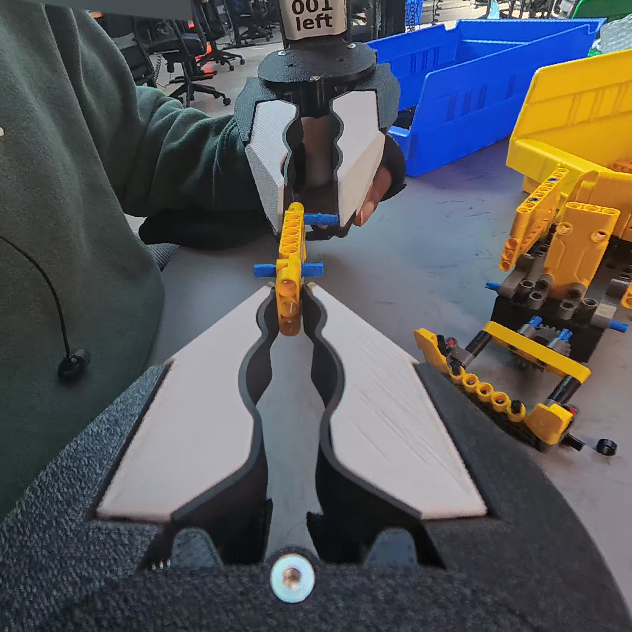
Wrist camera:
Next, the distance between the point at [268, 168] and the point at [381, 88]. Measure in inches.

The distance is about 3.5 inches.

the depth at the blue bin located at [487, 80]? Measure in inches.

About 16.6 inches.

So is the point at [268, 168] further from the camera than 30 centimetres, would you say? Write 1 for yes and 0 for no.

0

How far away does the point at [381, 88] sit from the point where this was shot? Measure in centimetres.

Roughly 22.9 centimetres from the viewpoint.

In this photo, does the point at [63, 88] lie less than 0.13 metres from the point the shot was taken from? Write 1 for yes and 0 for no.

0

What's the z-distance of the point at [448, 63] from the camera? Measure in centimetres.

Roughly 62.8 centimetres from the viewpoint.

